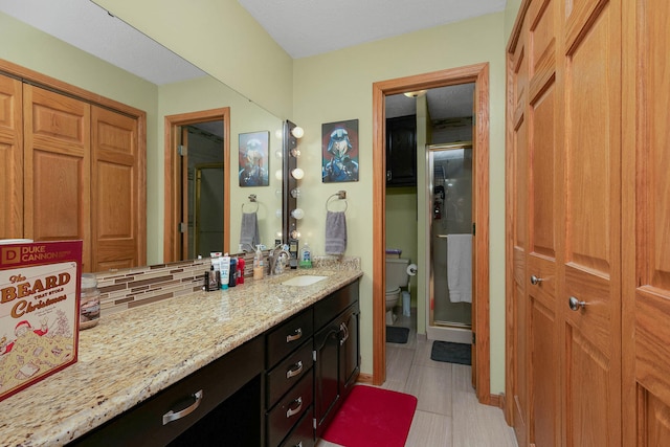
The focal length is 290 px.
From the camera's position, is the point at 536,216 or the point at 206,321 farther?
the point at 536,216

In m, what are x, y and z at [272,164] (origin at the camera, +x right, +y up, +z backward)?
(-0.46, 0.43, -2.13)

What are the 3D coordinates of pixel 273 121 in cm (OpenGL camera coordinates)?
(-45, 75, -214)

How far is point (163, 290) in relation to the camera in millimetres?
1311

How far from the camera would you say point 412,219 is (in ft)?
12.2

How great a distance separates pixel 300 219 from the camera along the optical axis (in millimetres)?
2357

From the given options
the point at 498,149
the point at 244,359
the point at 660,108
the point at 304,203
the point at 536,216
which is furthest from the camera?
the point at 304,203

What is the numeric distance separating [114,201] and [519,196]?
73.1 inches

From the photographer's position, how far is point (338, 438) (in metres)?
1.58

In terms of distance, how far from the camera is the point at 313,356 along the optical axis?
1.41 metres

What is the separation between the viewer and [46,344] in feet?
2.02

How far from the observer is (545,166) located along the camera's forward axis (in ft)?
3.56

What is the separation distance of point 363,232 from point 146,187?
55.1 inches

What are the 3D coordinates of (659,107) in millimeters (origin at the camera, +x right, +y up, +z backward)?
(571, 205, -511)

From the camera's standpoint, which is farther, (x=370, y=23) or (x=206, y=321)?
(x=370, y=23)

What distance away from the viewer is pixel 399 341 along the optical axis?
2.84m

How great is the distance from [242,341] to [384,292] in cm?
144

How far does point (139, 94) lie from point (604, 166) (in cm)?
162

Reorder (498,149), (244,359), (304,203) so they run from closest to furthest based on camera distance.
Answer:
1. (244,359)
2. (498,149)
3. (304,203)

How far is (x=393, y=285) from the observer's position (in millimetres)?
3379

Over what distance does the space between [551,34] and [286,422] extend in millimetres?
1752

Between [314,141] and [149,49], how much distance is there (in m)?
1.23

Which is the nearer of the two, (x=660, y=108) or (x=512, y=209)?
(x=660, y=108)
